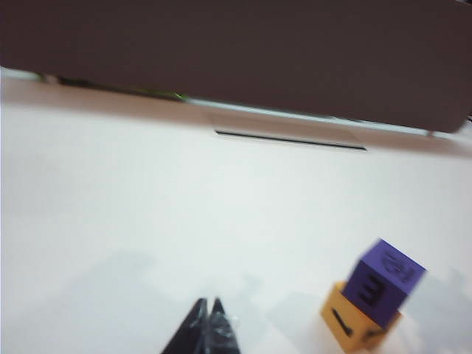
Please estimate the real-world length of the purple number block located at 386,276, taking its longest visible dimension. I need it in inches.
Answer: It measures roughly 3 inches.
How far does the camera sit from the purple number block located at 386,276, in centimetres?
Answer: Somewhere near 31 centimetres.
